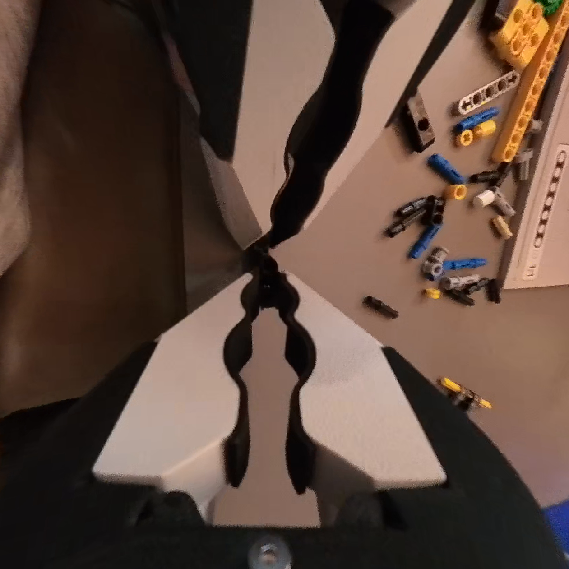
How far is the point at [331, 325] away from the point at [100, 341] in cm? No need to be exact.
Approximately 15 cm
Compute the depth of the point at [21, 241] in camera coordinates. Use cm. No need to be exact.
Approximately 13 cm
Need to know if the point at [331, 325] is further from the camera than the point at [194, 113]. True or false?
False
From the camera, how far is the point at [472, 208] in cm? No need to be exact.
Approximately 21 cm
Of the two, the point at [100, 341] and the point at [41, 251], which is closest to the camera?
The point at [41, 251]
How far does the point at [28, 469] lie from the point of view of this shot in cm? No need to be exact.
Approximately 6 cm
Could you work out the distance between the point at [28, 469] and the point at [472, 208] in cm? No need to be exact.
Approximately 23 cm
